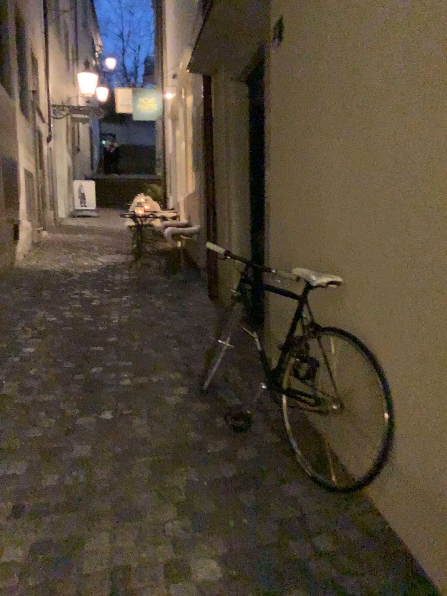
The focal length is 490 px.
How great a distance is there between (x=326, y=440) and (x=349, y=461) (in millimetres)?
205

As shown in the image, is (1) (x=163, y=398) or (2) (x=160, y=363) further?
(2) (x=160, y=363)

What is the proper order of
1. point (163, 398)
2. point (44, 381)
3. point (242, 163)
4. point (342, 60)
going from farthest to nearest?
point (242, 163) → point (44, 381) → point (163, 398) → point (342, 60)

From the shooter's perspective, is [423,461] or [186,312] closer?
[423,461]

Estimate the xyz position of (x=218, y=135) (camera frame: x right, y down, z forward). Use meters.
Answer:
(-0.03, -1.41, 4.41)

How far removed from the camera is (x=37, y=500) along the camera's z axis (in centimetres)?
196

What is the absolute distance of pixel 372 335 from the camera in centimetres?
191

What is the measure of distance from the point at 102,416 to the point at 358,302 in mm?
1519

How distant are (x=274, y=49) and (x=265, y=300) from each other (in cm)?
165

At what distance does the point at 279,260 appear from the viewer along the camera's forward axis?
10.3 ft

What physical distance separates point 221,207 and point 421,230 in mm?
3148

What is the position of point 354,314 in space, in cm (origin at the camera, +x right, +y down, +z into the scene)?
(56, 10, 208)

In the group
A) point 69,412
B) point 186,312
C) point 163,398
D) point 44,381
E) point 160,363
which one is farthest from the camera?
point 186,312

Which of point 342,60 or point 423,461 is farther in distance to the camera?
point 342,60

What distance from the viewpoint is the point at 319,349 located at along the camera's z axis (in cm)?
231

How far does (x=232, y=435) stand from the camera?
2463mm

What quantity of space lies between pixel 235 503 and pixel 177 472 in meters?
0.33

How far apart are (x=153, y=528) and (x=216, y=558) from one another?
11.1 inches

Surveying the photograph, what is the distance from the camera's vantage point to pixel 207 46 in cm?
407

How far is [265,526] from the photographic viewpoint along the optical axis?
1830mm

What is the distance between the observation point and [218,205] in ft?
15.1

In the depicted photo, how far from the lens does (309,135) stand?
8.22 feet

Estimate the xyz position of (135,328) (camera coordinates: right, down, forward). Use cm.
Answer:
(-75, 32, 421)
